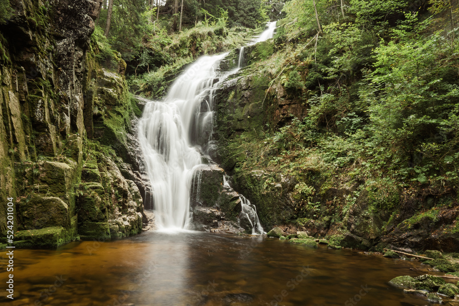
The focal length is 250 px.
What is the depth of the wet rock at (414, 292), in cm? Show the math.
Edges: (404, 289), (427, 295)
True size: about 36.6 cm
Size in the image = sqrt((427 - 404)^2 + (295 - 289)^2) = 24 px
Depth = focal length * true size / size in the image = 250 * 36.6 / 24 = 381.2 cm
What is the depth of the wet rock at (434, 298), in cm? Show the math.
Edges: (427, 297), (442, 300)
True size: about 22.3 cm
Size in the image = sqrt((442 - 427)^2 + (300 - 297)^2) = 15 px
Depth = focal length * true size / size in the image = 250 * 22.3 / 15 = 371.7 cm
